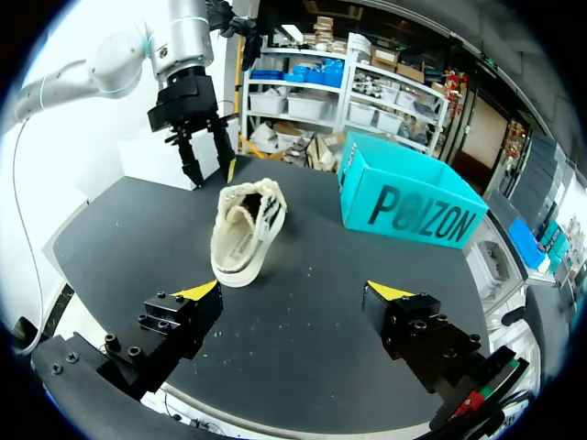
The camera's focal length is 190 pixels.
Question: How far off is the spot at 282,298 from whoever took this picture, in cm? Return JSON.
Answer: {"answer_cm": 29}

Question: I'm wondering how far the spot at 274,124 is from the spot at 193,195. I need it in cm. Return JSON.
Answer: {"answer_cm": 230}

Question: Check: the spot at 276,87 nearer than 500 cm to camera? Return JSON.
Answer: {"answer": true}

